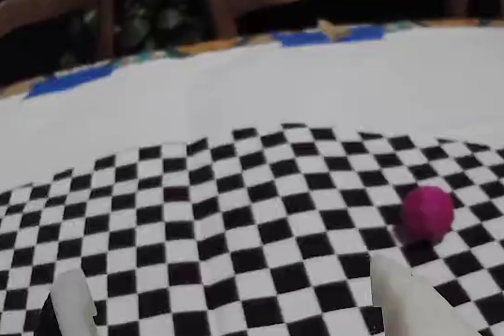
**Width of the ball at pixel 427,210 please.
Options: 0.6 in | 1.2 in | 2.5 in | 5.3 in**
1.2 in

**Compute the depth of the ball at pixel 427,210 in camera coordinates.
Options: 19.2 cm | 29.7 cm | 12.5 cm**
29.7 cm

